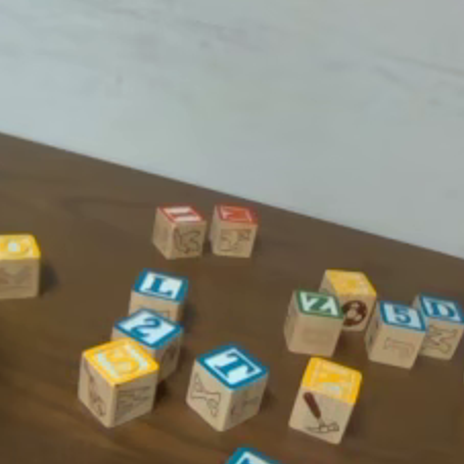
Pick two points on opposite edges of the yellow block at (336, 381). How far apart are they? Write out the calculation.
Real span ≈ 3.1 cm
Endpoints: (305, 370), (359, 389)
Apparent span = √((359 - 305)² + (389 - 370)²) = 57 px
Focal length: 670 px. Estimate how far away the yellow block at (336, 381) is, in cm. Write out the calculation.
Distance from the camera = focal length × real span / apparent span = 670 × 3.1 / 57 = 36.4 cm
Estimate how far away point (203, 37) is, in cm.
57.3
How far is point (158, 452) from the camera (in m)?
0.336
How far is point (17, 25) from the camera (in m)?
0.604
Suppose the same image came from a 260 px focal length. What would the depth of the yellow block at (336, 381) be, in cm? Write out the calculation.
Distance from the camera = focal length × real span / apparent span = 260 × 3.1 / 57 = 14.1 cm
